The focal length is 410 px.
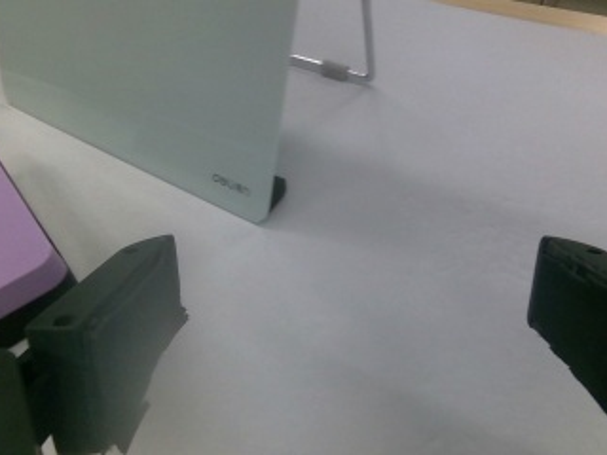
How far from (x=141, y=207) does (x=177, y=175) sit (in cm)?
2.3

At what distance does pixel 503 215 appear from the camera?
189 mm

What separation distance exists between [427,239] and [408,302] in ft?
0.114

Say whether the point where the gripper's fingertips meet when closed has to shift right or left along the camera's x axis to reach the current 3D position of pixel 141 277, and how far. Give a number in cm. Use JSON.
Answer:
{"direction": "left", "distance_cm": 4.3}

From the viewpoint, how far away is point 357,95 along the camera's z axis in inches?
10.54

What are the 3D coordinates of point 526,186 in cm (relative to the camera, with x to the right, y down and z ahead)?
(11.1, -2.0, 20.2)

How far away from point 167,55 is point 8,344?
0.130 meters

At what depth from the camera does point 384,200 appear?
0.198 metres

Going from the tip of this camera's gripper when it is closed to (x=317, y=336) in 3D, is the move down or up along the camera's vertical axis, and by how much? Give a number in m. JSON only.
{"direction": "down", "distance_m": 0.033}

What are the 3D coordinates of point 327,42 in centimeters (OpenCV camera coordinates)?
(2.0, -15.6, 34.6)

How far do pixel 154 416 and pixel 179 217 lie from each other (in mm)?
90

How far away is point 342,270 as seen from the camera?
17.0 centimetres

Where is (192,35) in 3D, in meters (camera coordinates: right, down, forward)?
(-0.046, -0.080, 0.172)

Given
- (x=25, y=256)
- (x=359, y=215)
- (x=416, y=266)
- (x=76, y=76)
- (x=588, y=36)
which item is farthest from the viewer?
(x=588, y=36)

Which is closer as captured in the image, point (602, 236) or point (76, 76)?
point (602, 236)

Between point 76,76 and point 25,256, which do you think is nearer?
point 25,256

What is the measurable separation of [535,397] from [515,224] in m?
0.080

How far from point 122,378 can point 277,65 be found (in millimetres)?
123

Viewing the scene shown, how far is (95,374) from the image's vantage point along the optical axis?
2.47 inches

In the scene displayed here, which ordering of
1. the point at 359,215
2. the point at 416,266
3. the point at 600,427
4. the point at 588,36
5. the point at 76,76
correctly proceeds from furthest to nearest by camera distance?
the point at 588,36 > the point at 76,76 > the point at 359,215 > the point at 416,266 > the point at 600,427

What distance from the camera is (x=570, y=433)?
125 mm

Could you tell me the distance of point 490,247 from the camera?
0.175 m

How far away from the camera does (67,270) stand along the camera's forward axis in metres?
0.157

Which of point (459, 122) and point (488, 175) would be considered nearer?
point (488, 175)

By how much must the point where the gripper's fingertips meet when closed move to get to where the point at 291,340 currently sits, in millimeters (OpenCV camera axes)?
(-17, 35, 38)

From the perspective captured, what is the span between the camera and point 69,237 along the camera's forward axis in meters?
0.189

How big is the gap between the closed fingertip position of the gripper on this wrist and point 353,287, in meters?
0.056
